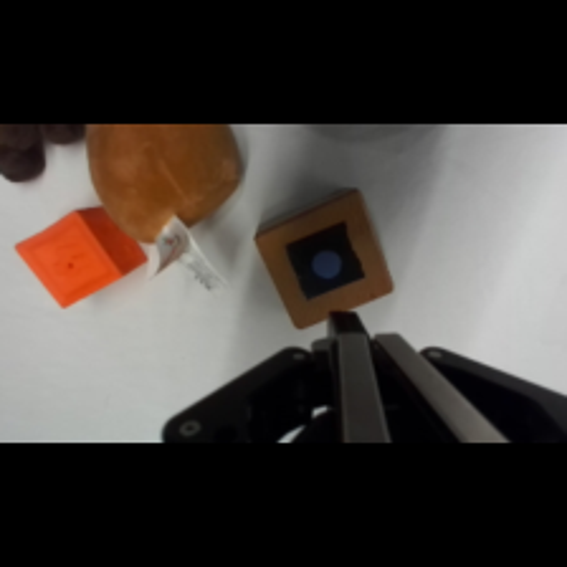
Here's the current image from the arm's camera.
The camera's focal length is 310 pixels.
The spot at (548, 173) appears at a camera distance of 26 cm.
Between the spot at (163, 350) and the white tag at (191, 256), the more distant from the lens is the spot at (163, 350).
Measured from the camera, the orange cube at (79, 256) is 23 cm away.
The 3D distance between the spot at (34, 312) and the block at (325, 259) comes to 28 cm.
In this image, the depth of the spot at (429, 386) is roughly 9 cm.
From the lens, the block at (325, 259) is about 24 cm away.
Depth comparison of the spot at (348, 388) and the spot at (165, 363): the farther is the spot at (165, 363).
